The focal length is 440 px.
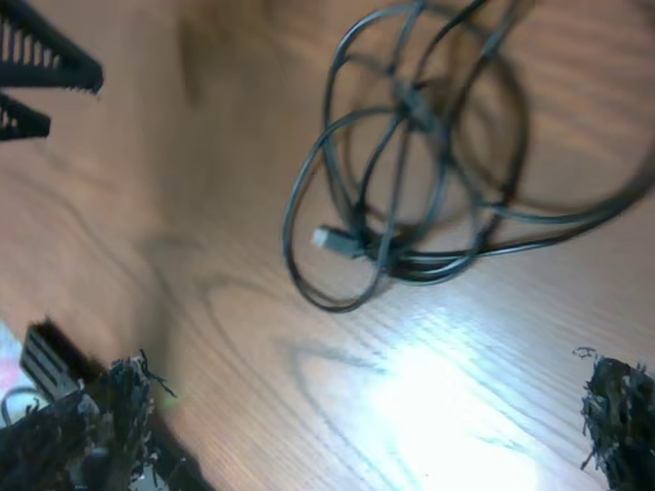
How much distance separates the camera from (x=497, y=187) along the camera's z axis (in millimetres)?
272

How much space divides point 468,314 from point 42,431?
0.828 ft

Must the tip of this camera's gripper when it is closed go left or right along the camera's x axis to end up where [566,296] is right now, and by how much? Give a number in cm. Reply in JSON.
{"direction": "right", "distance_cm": 13.5}

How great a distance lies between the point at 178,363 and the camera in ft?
1.444

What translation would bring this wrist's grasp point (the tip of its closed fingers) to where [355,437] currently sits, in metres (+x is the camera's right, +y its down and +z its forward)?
(0.015, 0.109, 0.236)

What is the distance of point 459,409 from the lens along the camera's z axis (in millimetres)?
286

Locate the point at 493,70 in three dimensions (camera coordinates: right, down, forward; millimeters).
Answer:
(105, -111, 272)

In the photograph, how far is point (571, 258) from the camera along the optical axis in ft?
0.816

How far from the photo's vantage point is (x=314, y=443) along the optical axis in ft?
1.152

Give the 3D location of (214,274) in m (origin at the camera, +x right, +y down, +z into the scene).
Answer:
(-0.102, 0.027, 0.412)

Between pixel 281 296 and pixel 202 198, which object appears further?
pixel 202 198

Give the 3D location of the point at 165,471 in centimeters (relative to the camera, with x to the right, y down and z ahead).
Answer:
(-15.0, 21.0, 42.1)

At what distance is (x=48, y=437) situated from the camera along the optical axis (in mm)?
70

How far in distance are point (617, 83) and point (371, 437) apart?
27.8cm

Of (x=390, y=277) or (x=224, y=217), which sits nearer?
(x=390, y=277)

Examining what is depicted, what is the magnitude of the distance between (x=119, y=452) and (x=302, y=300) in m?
0.269

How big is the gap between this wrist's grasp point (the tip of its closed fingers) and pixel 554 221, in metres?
0.207

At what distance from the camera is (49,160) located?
572mm

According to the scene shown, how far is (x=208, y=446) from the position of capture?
0.417 metres

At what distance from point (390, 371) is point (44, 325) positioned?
479mm

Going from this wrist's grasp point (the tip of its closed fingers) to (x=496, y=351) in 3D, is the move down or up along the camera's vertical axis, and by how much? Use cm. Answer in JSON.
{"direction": "down", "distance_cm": 3.3}

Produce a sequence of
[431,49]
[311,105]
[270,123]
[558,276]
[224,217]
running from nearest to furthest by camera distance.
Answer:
[558,276] → [431,49] → [311,105] → [270,123] → [224,217]

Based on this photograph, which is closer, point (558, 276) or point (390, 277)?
point (558, 276)

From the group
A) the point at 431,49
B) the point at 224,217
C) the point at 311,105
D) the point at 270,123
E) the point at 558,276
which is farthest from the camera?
the point at 224,217

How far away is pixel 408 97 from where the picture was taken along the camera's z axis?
0.304 meters

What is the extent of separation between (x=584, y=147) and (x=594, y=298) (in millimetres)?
86

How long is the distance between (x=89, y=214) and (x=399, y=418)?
0.418 m
